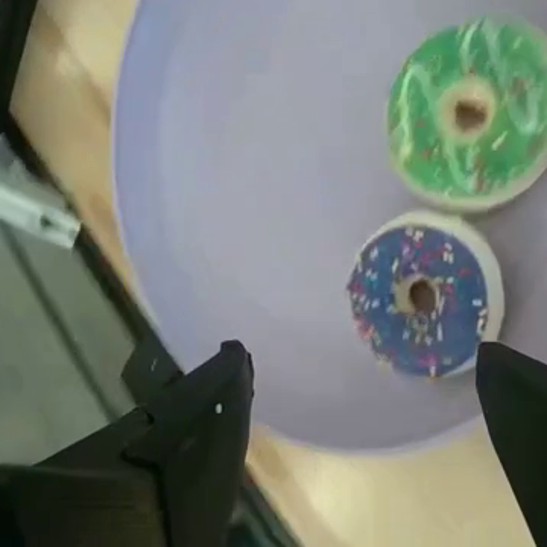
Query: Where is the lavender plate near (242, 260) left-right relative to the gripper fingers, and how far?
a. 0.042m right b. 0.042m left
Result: b.
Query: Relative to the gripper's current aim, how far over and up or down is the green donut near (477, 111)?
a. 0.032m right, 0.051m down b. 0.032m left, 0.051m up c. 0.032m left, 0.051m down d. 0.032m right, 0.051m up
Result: d.
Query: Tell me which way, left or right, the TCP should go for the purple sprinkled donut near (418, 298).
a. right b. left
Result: a.
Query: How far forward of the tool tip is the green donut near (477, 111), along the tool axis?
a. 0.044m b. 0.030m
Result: a.
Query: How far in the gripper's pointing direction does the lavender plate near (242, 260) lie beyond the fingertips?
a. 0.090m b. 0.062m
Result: a.
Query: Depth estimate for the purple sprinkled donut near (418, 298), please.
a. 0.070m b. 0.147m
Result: b.
